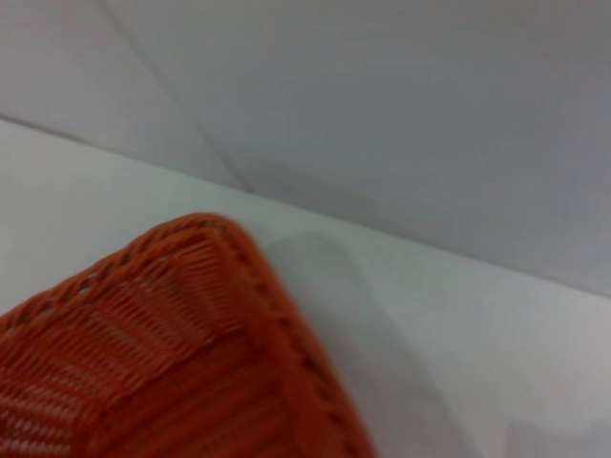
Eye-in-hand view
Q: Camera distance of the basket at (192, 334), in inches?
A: approx. 14.5 in
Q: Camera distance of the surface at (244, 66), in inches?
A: approx. 10.4 in
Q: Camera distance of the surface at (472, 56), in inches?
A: approx. 7.6 in
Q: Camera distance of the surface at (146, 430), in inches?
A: approx. 14.2 in
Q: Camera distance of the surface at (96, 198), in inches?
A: approx. 18.7 in
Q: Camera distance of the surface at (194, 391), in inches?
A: approx. 14.2 in
